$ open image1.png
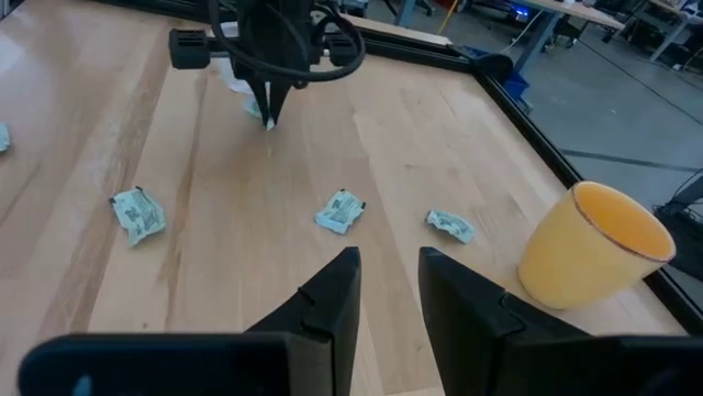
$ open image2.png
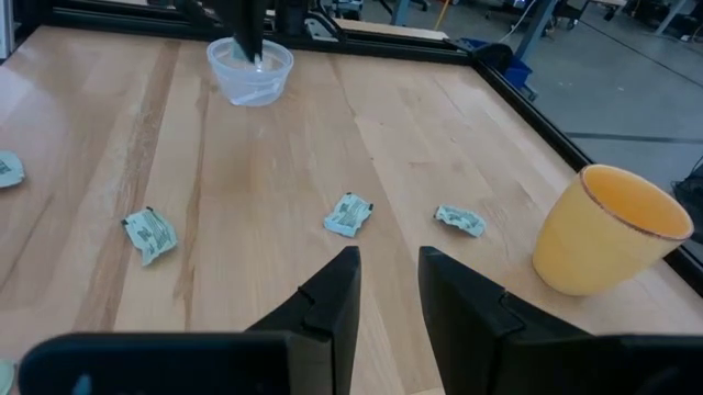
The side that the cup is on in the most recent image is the right.
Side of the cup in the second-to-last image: right.
